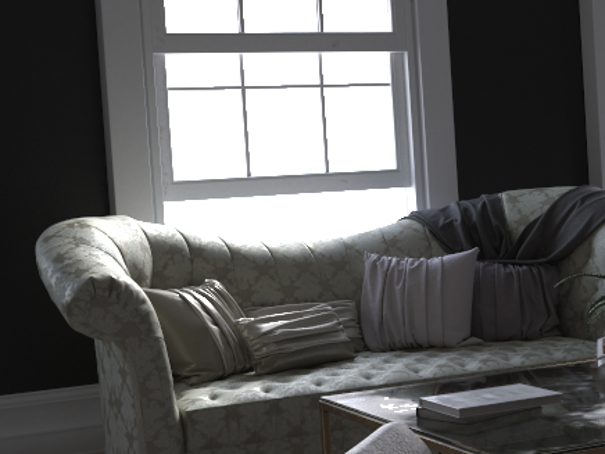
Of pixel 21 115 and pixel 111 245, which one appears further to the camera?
pixel 21 115

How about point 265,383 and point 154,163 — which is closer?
point 265,383

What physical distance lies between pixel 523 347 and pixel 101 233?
185 cm

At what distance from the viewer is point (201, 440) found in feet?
14.8

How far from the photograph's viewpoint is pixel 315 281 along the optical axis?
224 inches

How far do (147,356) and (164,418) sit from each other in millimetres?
234

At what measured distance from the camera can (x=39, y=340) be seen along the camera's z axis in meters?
5.93

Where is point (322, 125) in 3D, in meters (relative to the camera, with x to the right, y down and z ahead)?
(0.11, -0.53, 6.41)

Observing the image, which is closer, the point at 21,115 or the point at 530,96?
the point at 21,115

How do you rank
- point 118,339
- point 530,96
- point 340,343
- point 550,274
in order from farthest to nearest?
point 530,96 → point 550,274 → point 340,343 → point 118,339

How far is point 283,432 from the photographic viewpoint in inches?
182

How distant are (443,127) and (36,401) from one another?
2503 mm

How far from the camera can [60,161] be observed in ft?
19.6

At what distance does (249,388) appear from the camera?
4.73m

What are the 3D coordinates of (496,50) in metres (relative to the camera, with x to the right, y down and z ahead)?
(1.08, -0.98, 6.82)

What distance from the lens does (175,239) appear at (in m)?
5.47

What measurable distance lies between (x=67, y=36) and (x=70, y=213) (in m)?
0.84

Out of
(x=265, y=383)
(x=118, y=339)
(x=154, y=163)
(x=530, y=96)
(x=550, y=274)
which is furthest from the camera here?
(x=530, y=96)

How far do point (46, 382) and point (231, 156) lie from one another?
142 cm

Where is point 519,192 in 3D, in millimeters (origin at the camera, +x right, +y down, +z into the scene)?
(1072, -171, 6012)

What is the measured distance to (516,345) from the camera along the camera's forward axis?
541 centimetres

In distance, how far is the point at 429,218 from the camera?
5.99 metres

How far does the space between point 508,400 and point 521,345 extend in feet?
7.85
